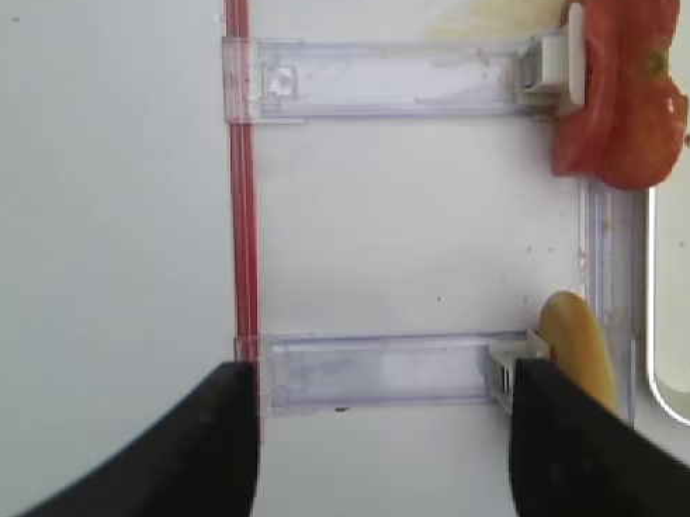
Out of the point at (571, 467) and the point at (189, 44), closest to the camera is the point at (571, 467).
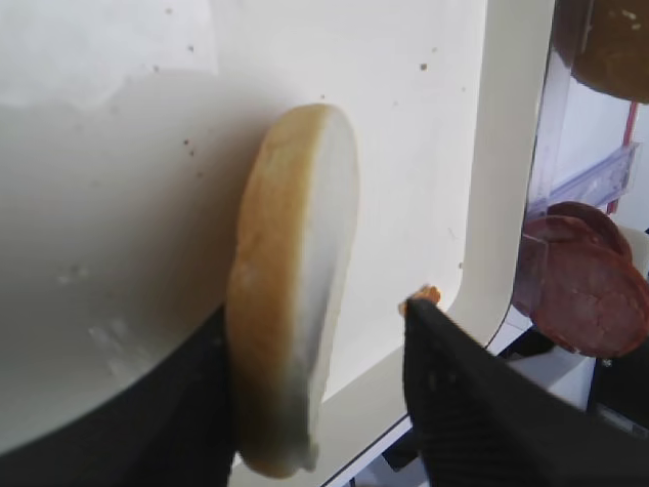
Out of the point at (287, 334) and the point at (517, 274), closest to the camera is the point at (287, 334).
